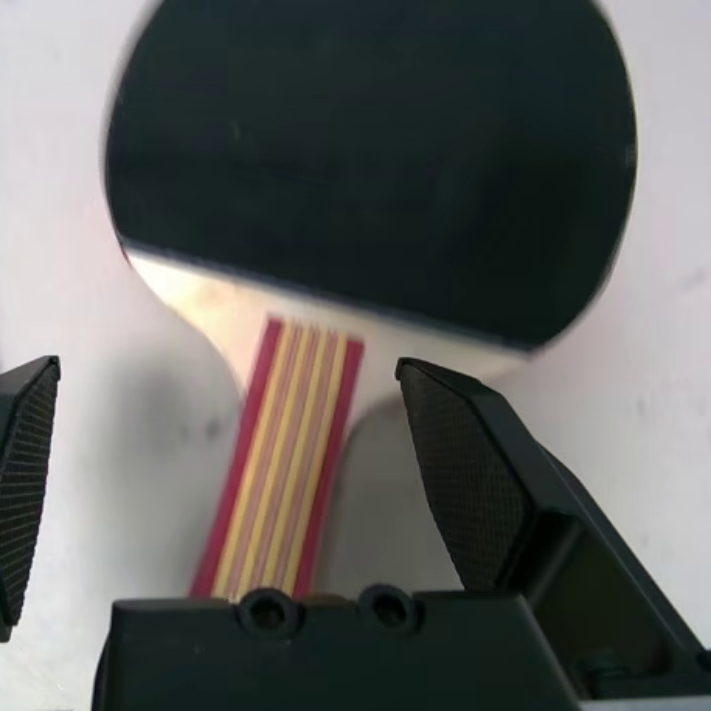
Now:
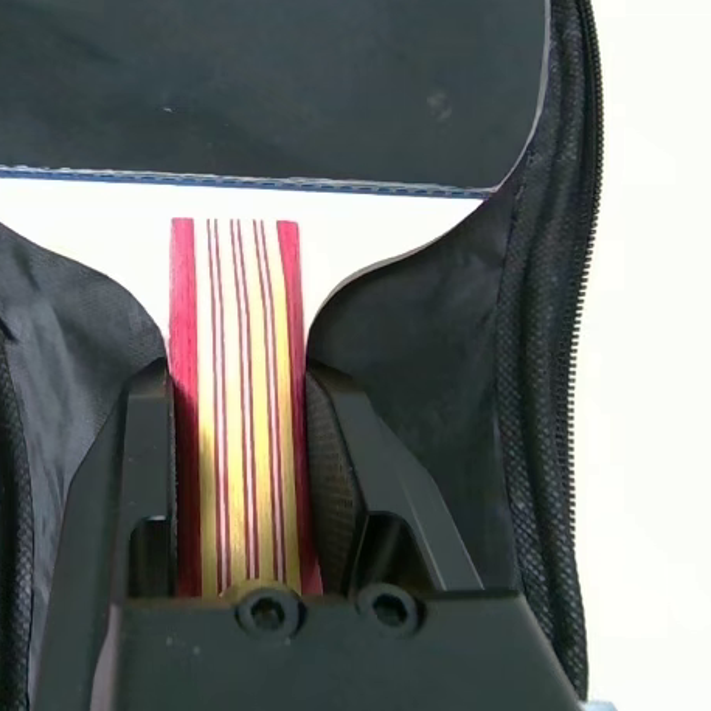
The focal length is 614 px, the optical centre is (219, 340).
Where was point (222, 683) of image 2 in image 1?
on the gripper
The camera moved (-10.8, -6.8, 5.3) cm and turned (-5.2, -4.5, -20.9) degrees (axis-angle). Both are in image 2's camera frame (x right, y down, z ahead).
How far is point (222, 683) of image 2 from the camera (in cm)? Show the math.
Same point in image 1: it moves with the camera, so can't triangulate
Depth by eye ≈ 6.0 cm
